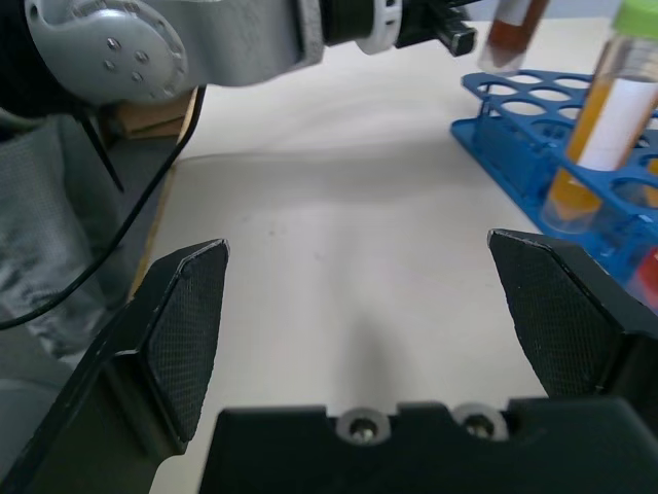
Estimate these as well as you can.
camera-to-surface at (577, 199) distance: 8.7 inches
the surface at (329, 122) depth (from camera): 13.7 inches
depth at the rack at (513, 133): 10.0 inches
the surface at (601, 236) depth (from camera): 8.4 inches
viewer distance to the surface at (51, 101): 7.2 inches
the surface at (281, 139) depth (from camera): 12.9 inches
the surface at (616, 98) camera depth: 7.4 inches
